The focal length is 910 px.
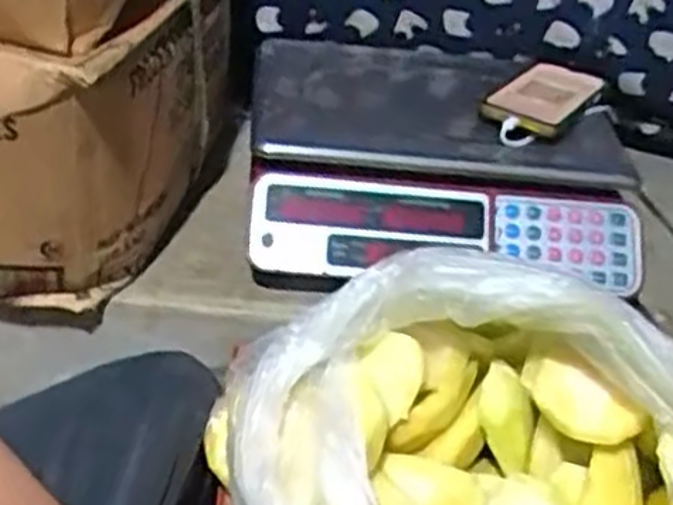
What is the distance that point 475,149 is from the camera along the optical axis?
0.833 metres

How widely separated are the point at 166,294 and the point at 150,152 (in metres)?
0.130

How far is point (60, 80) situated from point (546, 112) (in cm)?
47.2

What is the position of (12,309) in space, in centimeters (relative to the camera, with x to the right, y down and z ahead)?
(-26.5, 4.7, 73.2)

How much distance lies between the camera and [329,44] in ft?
3.195

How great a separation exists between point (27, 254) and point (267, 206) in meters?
0.204

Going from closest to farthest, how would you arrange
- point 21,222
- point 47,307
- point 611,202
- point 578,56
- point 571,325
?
point 571,325
point 21,222
point 47,307
point 611,202
point 578,56

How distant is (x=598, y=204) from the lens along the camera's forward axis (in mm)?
811

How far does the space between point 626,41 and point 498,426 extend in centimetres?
52.0

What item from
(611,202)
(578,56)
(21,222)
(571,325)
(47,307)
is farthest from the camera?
(578,56)

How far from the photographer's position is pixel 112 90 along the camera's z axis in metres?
0.655

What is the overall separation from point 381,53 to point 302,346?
470 millimetres

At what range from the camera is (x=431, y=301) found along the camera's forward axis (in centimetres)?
60.7

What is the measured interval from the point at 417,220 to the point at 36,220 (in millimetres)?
318

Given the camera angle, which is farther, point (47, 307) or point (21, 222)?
point (47, 307)

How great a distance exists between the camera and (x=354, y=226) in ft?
2.560

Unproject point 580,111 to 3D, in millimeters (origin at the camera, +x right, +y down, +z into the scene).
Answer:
(244, -142, 928)

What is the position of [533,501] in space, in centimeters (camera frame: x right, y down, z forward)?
(12.7, 16.0, 59.2)

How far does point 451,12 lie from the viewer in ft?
3.080

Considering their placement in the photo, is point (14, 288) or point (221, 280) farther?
point (221, 280)

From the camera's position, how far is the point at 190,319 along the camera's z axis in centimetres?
76.6

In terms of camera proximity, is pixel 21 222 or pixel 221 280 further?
pixel 221 280

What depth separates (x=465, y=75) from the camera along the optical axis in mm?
978
